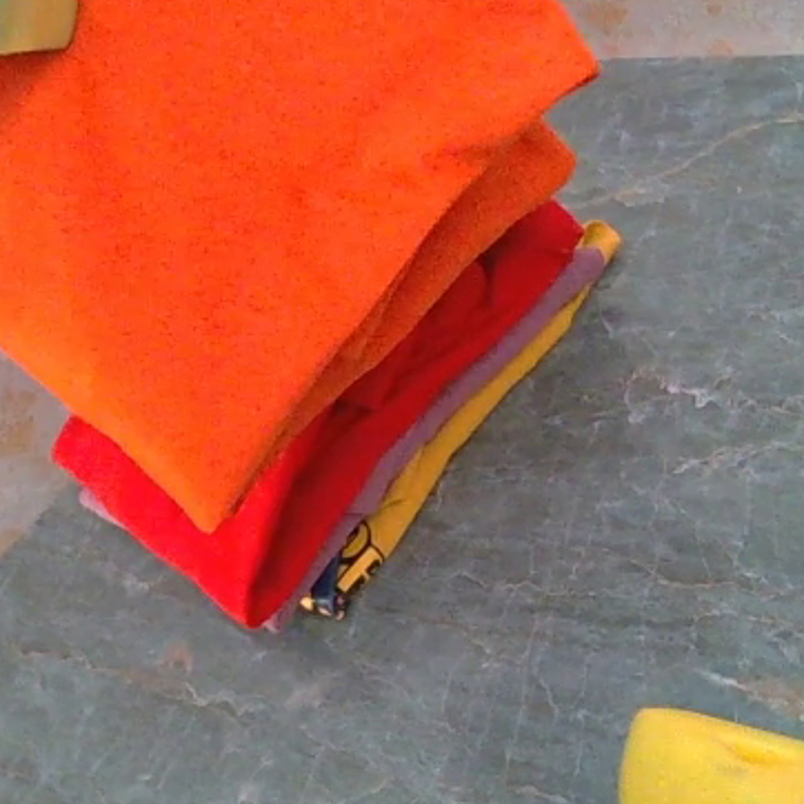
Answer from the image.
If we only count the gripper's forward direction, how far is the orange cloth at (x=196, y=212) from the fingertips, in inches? 7.0 in
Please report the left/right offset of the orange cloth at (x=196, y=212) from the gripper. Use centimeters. 2.5 cm left
